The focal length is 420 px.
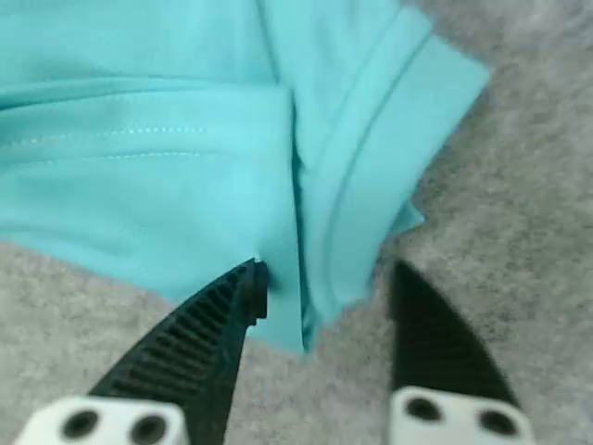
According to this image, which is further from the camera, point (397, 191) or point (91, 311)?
point (91, 311)

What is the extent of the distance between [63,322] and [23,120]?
8.3cm

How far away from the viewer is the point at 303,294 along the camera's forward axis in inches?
5.72

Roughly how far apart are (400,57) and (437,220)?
0.183 ft

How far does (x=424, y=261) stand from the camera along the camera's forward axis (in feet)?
0.475

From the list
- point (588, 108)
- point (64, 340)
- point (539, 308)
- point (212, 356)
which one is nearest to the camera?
point (212, 356)

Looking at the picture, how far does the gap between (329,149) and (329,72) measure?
20mm

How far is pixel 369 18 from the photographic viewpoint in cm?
10.5

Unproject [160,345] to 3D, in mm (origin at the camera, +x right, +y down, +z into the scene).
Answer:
(-29, 28, 93)

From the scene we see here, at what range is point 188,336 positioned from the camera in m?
0.097

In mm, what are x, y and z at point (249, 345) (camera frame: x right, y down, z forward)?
(-17, 52, 169)

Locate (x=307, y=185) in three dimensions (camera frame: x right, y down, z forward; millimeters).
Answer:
(5, -9, 126)

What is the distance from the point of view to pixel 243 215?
137mm

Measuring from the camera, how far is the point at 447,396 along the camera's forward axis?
0.078 m

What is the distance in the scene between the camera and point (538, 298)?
0.149m

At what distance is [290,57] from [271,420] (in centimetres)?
15.4

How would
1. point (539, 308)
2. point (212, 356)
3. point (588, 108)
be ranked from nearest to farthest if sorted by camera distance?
point (212, 356), point (588, 108), point (539, 308)

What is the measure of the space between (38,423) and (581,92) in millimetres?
148

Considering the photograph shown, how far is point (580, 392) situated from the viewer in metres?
0.169

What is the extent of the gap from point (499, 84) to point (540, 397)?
130 mm

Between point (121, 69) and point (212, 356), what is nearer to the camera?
point (212, 356)

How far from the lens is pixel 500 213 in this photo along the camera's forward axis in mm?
134
